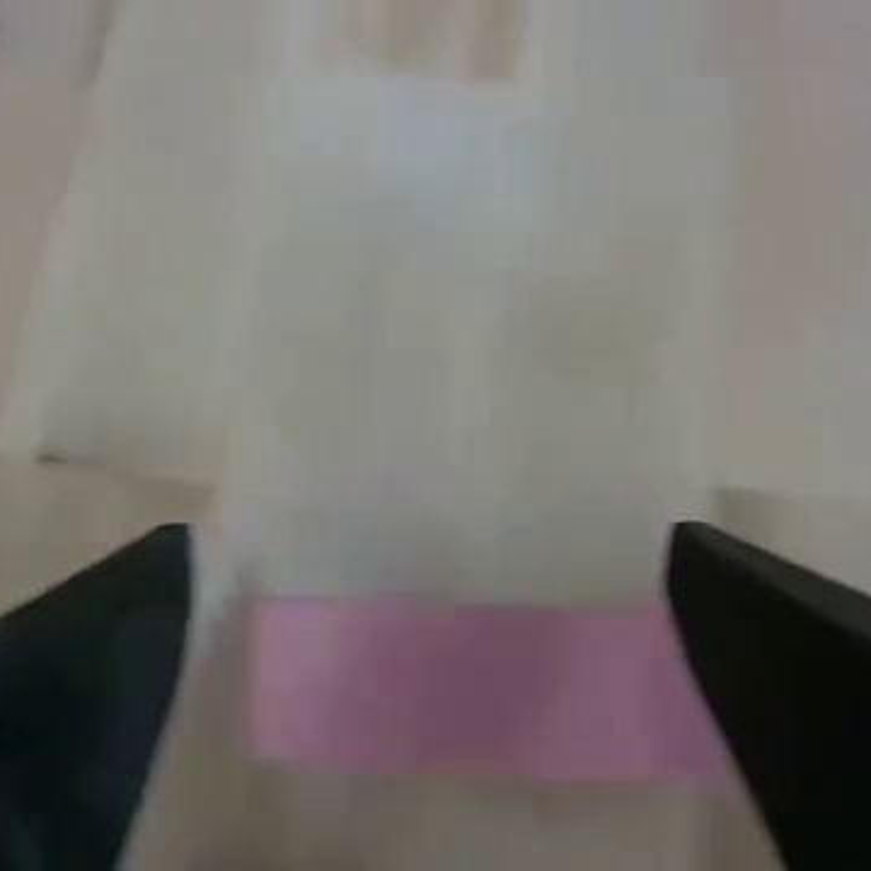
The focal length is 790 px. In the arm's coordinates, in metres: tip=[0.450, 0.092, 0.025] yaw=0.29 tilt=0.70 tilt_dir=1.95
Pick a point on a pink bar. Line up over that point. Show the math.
Pink bar: pixel (480, 690)
Spot straight below the gripper: (447, 594)
Error right in the image ≈ 0.005 m
Error up in the image ≈ -0.016 m
Image right, in the arm's axes = (cos(yaw), sin(yaw)) = (cos(0.29), sin(0.29)) = (0.958, 0.286)
Image up, in the arm's axes = (-sin(yaw), cos(yaw)) = (-0.286, 0.958)
Move = error right * image right + error up * image up = 0.005 * (0.958, 0.286) + (-0.016) * (-0.286, 0.958) = (0.009, -0.014) m
New position = tip + move = (0.450, 0.092) + (0.009, -0.014) = (0.459, 0.078) m
Length of the move = sqrt(0.009^2 + (-0.014)^2) = 0.017 m
Lined up already (within 0.02 m)? 0.017 < 0.02, so yes
